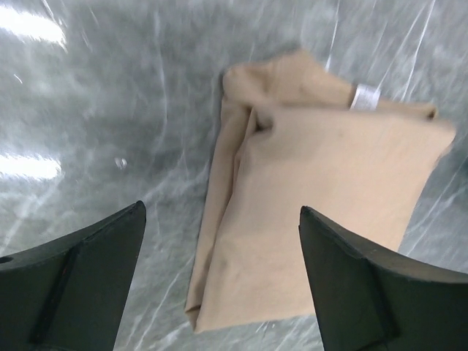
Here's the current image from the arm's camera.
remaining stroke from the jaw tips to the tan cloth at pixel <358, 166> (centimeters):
8.4
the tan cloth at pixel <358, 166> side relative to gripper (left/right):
right
